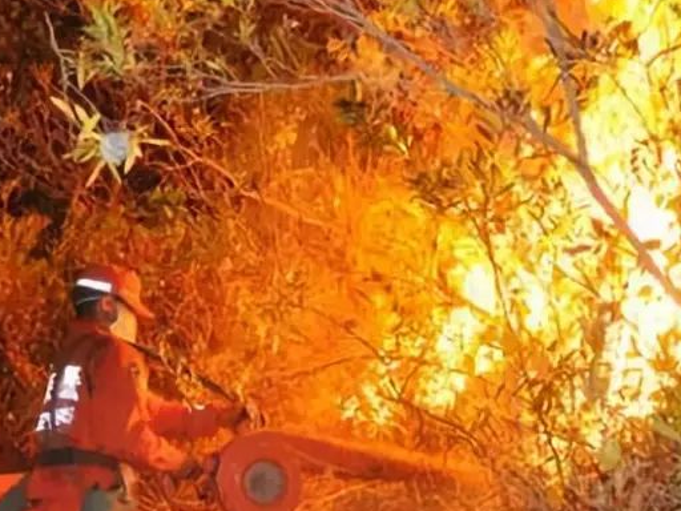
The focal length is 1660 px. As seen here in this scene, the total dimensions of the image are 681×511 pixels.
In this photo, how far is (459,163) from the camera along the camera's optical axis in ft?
19.0

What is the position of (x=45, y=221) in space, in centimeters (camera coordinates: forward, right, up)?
(971, -172, 20)

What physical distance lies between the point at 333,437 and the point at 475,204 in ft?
6.39

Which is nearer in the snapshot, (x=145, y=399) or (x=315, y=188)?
(x=145, y=399)

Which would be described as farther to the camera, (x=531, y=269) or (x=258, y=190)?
(x=258, y=190)

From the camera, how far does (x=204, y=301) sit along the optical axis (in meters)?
8.84

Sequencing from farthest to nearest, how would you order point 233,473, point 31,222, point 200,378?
point 31,222
point 200,378
point 233,473

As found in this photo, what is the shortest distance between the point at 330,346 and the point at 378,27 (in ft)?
8.17

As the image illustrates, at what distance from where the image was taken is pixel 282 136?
8421 millimetres

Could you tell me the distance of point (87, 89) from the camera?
390 inches

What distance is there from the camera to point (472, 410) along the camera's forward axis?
644 centimetres

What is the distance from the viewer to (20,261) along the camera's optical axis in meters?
9.43

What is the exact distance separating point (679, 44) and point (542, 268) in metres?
1.02

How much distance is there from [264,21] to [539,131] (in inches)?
127

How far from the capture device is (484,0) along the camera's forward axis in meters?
6.06

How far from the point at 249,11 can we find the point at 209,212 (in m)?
3.01

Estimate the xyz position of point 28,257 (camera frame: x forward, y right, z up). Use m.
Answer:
(9.63, -1.81, -0.01)

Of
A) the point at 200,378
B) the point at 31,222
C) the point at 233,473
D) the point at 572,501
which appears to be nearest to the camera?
the point at 572,501

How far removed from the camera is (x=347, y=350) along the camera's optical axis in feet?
25.8

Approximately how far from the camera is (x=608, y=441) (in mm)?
5179

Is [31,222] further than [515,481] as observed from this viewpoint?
Yes

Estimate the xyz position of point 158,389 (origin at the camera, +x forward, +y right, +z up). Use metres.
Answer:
(8.68, -0.95, -0.70)

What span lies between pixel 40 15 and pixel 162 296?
211 cm
